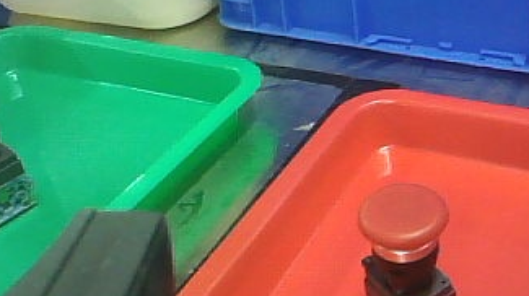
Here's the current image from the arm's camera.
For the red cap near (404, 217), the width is 4cm.
